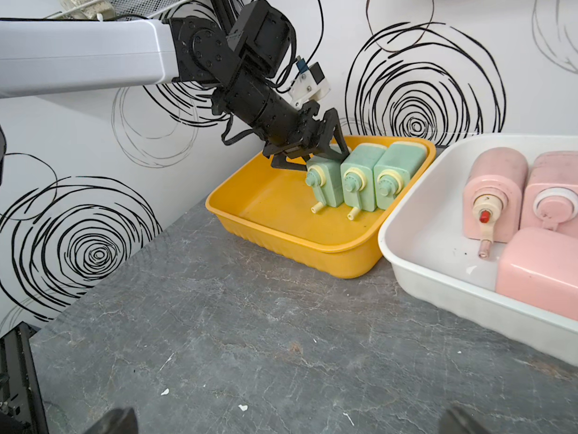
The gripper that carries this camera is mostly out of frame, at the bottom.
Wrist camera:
The straight-line distance between the gripper tips and the pale green sharpener at (403, 158) is 41 centimetres.
